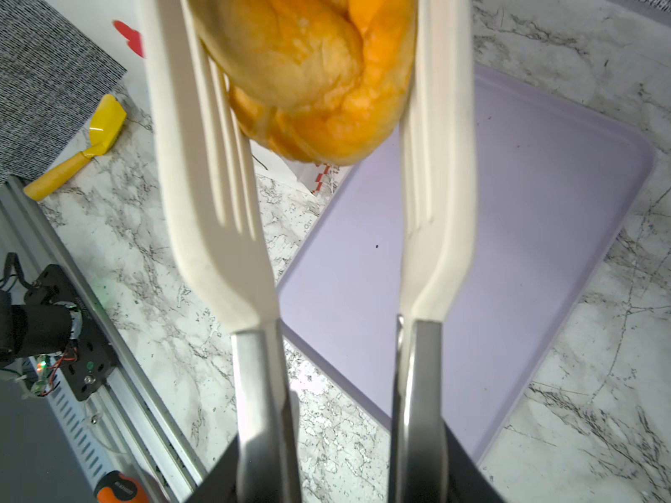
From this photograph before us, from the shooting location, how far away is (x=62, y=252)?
47.4 centimetres

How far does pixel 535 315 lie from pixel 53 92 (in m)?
0.805

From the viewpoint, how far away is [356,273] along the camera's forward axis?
335mm

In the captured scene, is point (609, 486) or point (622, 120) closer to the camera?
point (609, 486)

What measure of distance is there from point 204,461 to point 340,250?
288 millimetres

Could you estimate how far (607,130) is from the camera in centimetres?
28.5

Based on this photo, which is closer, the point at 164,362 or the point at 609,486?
the point at 609,486

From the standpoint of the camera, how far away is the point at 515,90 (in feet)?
1.048

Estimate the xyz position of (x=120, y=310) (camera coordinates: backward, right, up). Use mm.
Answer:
(-425, -310, -80)

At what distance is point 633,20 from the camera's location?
0.297 m

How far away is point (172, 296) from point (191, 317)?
0.043m

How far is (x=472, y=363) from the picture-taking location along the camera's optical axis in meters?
0.286

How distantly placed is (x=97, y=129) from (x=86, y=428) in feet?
1.369

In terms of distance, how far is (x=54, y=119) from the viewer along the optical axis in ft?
1.758

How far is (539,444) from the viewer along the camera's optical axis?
0.263 metres

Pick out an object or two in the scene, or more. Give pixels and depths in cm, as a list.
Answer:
- bread (318, 83): 6.9 cm

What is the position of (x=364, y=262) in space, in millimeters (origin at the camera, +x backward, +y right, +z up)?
(-334, 35, -12)

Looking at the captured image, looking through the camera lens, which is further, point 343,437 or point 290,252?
point 290,252
